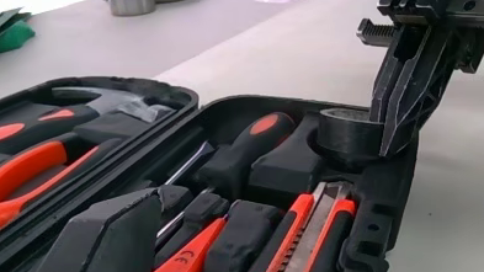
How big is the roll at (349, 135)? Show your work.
Physical span ≈ 3.8 cm
Endpoints: (317, 125), (380, 145)
Span in the image = √((380 − 317)² + (145 − 125)²) = 66 px
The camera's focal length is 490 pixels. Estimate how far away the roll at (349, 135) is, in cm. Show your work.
Distance = focal length × physical span / span in the image = 490 × 3.8 / 66 = 28.2 cm
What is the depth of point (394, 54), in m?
0.262
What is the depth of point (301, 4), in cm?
73.6
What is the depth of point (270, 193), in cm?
25.3
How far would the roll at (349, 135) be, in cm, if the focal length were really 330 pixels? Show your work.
Distance = focal length × physical span / span in the image = 330 × 3.8 / 66 = 19.0 cm
